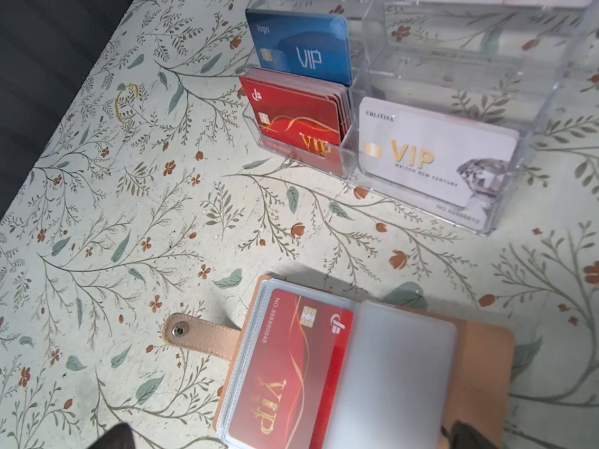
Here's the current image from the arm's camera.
[request] If a crop box centered on the blue VIP card located at column 301, row 42 were slid until it was centered on the white VIP card located at column 444, row 155, would it slide left or right?
[reply] Right
[request] In a left-right flipped copy of this picture, which side would the white VIP card located at column 444, row 155 be on relative to the blue VIP card located at column 301, row 42, left or right?
[reply] Left
